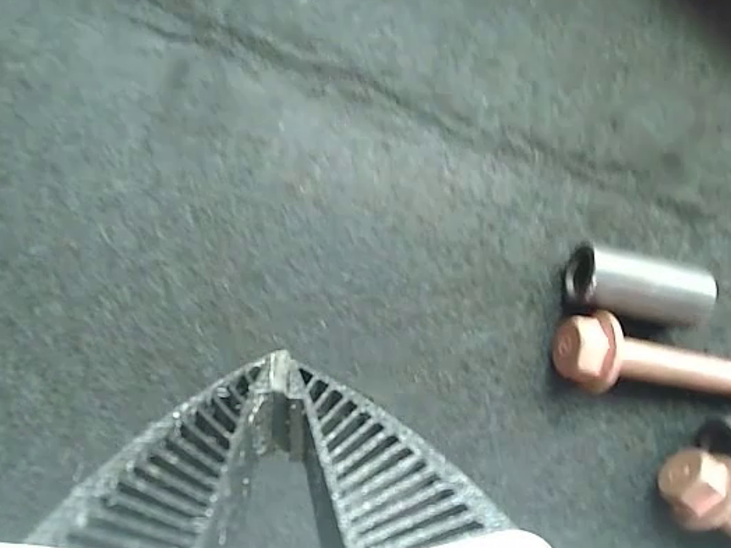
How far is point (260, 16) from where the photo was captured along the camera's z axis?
0.689ft

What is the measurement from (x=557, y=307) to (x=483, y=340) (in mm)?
25

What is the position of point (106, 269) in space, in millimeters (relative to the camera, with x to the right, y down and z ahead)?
(-74, -1, 179)

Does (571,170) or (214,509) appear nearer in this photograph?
(214,509)

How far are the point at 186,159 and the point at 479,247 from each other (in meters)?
0.09

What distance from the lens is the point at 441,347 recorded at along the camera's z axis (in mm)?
177

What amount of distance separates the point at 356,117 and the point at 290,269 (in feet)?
0.18

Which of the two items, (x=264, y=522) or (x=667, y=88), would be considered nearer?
(x=264, y=522)

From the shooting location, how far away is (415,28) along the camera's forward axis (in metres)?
0.22

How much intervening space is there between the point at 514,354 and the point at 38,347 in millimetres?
131

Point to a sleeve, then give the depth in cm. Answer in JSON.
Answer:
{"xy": [641, 285], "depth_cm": 17.9}

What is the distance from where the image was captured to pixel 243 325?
0.17 metres

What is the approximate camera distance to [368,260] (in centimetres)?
18.4

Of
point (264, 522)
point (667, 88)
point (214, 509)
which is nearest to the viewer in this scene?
point (214, 509)

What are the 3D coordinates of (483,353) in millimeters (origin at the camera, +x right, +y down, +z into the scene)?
(33, 22, 178)

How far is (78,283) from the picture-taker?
17.7 centimetres

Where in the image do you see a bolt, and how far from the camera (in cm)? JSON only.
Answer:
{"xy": [675, 363], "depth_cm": 17.4}

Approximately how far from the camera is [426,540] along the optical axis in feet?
0.28

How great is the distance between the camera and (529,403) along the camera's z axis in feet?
0.57
